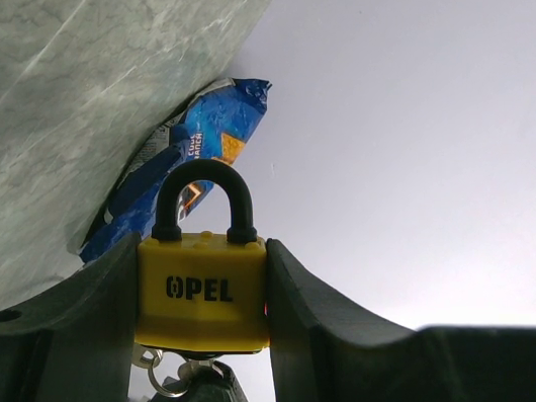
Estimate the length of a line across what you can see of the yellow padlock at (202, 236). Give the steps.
Actual size ~ 6.3 cm
Endpoints: (202, 159), (202, 351)
Size in the image = 351 - 159 = 192 px
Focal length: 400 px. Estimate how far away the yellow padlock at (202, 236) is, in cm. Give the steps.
Distance = focal length * actual size / size in the image = 400 * 6.3 / 192 = 13.1 cm
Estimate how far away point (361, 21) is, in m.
0.55
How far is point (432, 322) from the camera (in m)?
0.65
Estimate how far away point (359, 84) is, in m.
0.57
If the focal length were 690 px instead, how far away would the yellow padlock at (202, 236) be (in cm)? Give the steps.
Distance = focal length * actual size / size in the image = 690 * 6.3 / 192 = 22.6 cm
